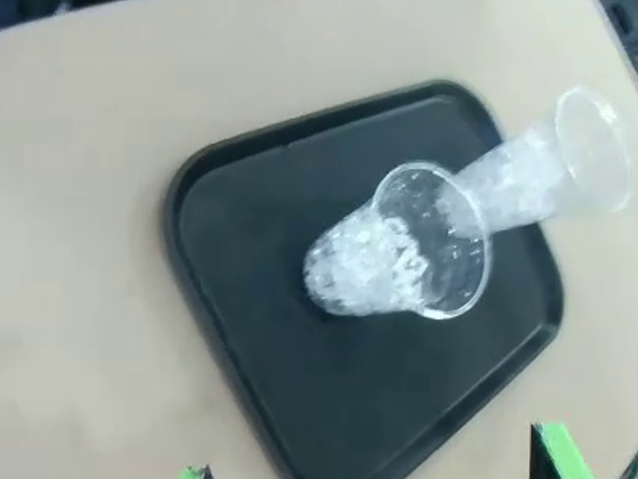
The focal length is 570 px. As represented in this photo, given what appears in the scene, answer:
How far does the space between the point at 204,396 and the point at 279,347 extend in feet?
0.203

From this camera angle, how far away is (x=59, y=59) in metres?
0.350

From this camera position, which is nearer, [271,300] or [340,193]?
[271,300]

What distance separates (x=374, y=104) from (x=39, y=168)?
26.2cm

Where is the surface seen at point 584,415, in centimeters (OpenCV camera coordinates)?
(27.5, 17.9, 53.2)

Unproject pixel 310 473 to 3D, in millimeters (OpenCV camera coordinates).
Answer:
(-8, 159, 370)

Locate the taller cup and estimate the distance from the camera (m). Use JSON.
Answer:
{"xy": [546, 176], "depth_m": 0.377}

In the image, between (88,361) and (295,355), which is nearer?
(88,361)

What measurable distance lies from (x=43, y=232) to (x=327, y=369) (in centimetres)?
21.2

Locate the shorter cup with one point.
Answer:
[402, 248]

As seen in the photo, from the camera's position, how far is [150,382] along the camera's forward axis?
0.336 meters

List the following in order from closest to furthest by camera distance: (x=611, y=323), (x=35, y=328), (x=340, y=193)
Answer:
(x=35, y=328) → (x=340, y=193) → (x=611, y=323)

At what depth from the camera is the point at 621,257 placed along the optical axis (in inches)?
24.71

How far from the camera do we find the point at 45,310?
31.8cm

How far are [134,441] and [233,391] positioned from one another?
0.235 feet

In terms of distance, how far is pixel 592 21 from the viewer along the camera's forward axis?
736 mm

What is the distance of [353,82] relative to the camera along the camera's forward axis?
1.539 ft

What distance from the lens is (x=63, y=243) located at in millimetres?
333

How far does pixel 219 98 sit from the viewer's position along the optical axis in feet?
1.329
